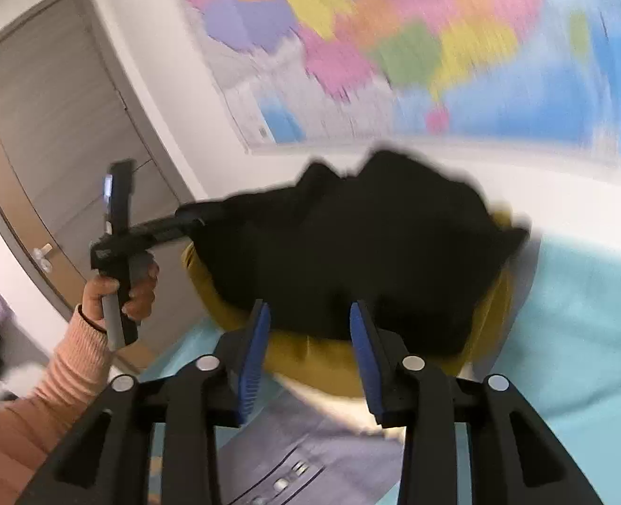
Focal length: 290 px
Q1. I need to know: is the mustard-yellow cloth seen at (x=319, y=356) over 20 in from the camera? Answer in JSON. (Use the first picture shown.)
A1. {"estimate": false}

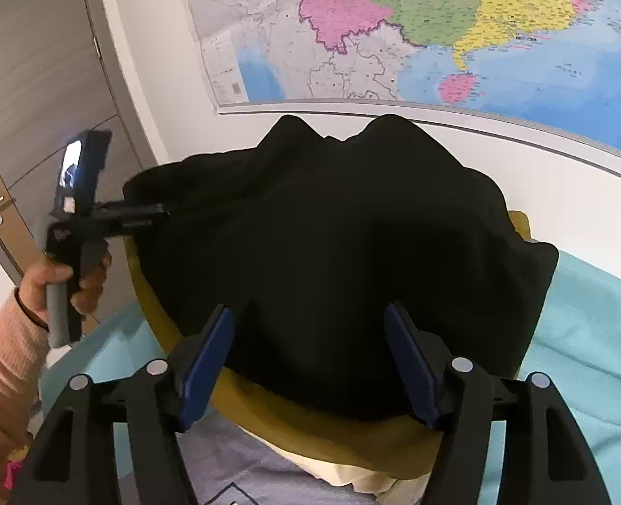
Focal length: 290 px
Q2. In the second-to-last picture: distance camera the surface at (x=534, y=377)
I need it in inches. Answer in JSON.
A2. {"estimate_in": 7.7}

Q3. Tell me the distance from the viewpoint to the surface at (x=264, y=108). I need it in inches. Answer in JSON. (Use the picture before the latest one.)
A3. {"estimate_in": 19.8}

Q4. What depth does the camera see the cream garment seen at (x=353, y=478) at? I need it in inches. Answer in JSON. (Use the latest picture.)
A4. {"estimate_in": 5.3}

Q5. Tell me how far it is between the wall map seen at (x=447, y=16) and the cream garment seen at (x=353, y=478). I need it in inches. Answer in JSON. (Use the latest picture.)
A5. {"estimate_in": 13.4}

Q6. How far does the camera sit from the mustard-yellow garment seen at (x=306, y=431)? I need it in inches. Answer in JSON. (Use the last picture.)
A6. {"estimate_in": 4.6}

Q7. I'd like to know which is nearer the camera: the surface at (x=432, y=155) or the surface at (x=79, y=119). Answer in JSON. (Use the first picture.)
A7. {"estimate": "surface at (x=432, y=155)"}

